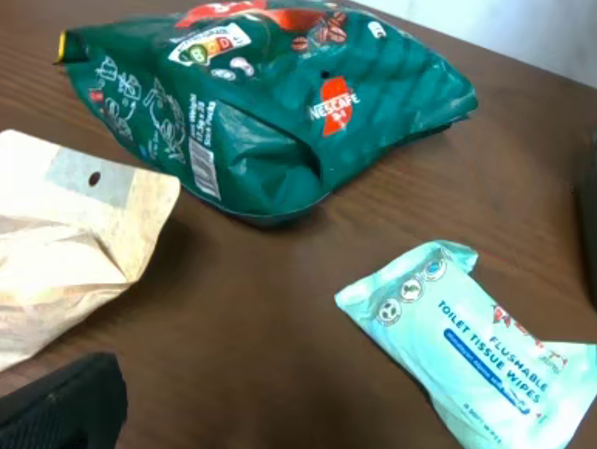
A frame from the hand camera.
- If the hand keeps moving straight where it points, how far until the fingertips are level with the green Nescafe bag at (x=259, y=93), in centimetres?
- 20.3 centimetres
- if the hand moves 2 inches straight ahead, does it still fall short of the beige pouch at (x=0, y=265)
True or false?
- true
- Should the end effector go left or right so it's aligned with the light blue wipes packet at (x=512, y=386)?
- right
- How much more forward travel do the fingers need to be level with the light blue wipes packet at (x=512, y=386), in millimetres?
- 92 millimetres
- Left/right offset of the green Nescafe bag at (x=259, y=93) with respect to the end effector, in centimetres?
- left by 5.7 centimetres
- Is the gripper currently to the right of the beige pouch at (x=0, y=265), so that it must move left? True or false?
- true
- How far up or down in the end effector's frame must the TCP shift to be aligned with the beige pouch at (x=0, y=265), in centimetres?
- down by 3.3 centimetres
